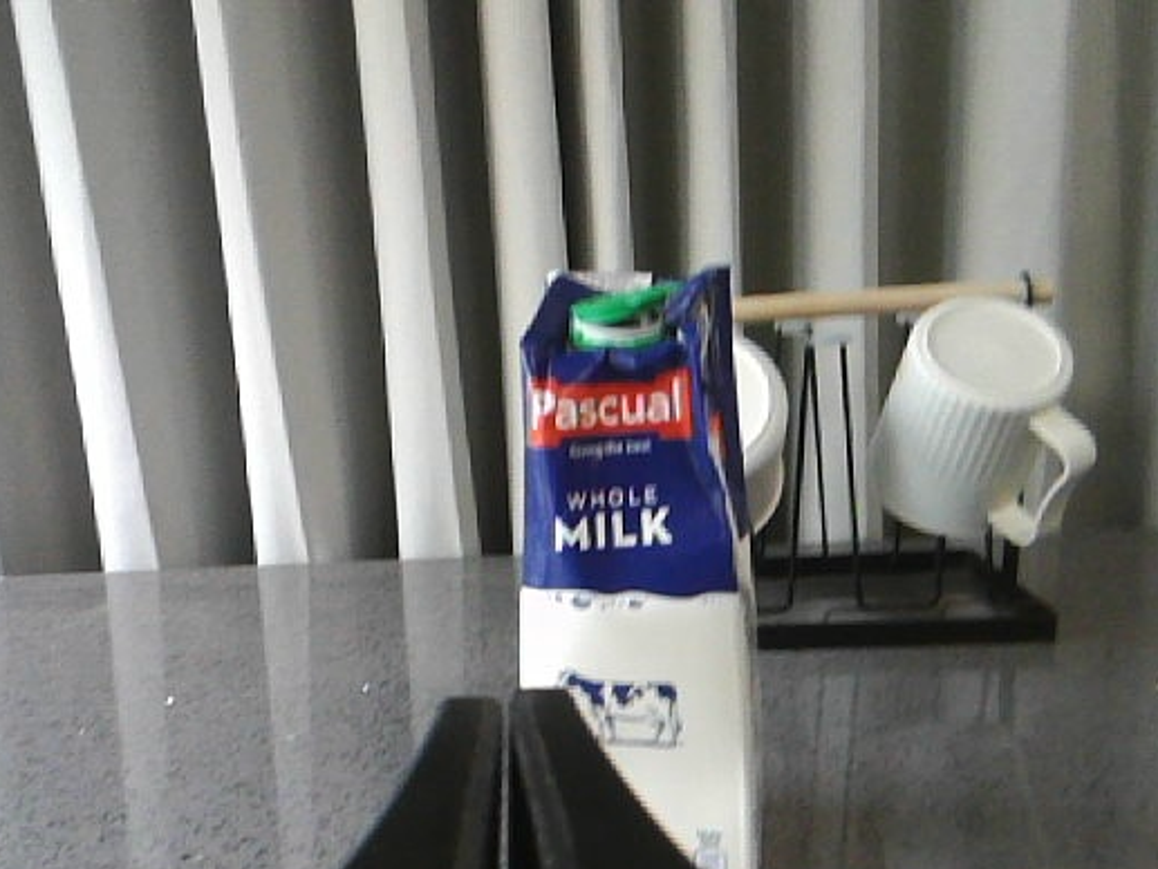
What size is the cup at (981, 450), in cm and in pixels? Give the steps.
True size ≈ 12.3 cm
Endpoints: (950, 536), (1033, 311)
Apparent size = √((1033 − 950)² + (536 − 311)²) = 240 px
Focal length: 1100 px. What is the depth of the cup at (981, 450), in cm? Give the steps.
Depth = focal length × true size ÷ apparent size = 1100 × 12.3 ÷ 240 = 56.4 cm
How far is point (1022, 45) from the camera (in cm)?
70.3
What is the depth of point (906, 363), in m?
0.559
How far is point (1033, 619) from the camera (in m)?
0.581
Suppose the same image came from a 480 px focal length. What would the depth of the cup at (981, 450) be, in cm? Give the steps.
Depth = focal length × true size ÷ apparent size = 480 × 12.3 ÷ 240 = 24.6 cm
